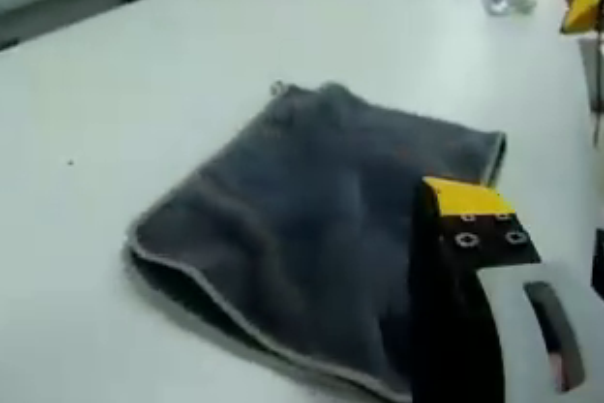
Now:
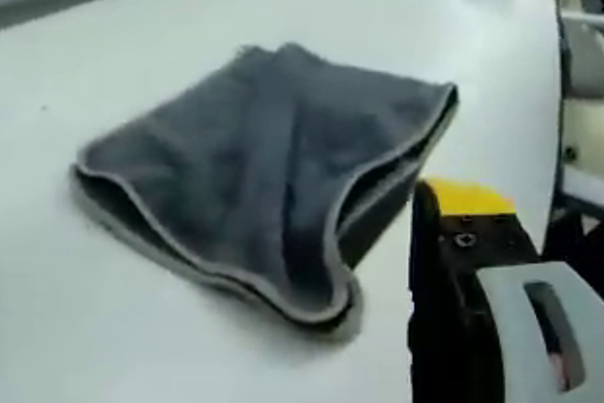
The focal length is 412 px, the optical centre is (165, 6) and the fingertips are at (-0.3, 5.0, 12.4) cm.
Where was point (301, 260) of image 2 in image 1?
[396, 349]
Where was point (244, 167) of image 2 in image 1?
[320, 245]
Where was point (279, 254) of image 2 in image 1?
[380, 348]
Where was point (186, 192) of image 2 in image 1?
[264, 279]
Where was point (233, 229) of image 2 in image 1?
[325, 321]
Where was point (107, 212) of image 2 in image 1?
[178, 304]
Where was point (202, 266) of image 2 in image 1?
[300, 363]
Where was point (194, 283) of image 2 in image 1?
[291, 378]
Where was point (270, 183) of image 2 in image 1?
[356, 269]
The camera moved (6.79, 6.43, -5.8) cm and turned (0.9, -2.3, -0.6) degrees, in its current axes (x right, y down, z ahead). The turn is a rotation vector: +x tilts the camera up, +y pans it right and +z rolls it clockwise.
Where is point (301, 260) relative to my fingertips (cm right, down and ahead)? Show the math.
In image 1: (396, 349)
Lens distortion: too large to triangulate
Depth ≈ 20.8 cm
Right of the camera ≈ 8.3 cm
Down from the camera ≈ 15.6 cm
Offset = (right, down, depth) - fingertips = (8.3, 15.6, 20.8) - (-0.3, 5.0, 12.4) = (8.6, 10.6, 8.4) cm
Between the fingers? no
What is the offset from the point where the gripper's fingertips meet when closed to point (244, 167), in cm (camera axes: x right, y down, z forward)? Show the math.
In image 1: (320, 245)
Lens distortion: too large to triangulate
Depth ≈ 33.2 cm
Right of the camera ≈ 6.8 cm
Down from the camera ≈ 13.9 cm
Offset = (right, down, depth) - fingertips = (6.8, 13.9, 33.2) - (-0.3, 5.0, 12.4) = (7.1, 8.9, 20.8) cm
Between the fingers? no
